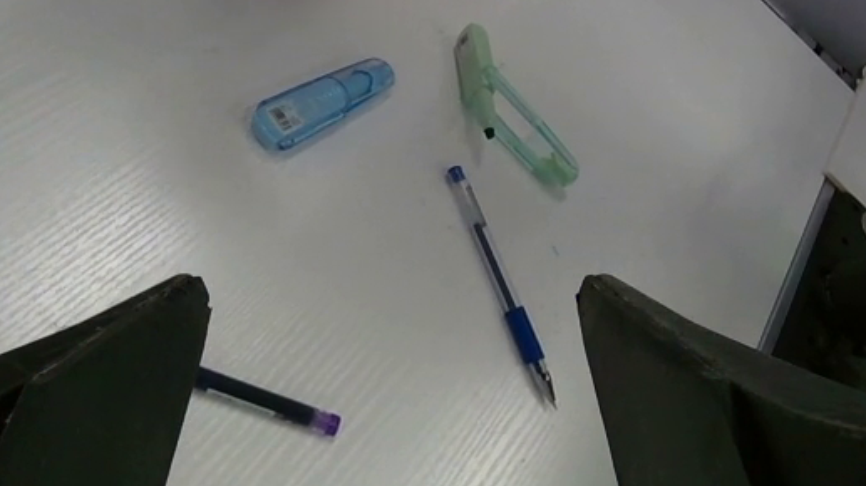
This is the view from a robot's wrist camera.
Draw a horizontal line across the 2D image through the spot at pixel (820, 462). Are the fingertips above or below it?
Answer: above
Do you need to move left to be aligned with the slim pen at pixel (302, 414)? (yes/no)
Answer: yes
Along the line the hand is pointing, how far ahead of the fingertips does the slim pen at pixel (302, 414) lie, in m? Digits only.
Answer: 0.029
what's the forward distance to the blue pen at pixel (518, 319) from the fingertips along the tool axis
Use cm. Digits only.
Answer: 9.1
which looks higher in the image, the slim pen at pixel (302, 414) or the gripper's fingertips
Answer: the gripper's fingertips
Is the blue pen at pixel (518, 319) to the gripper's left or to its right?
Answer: right
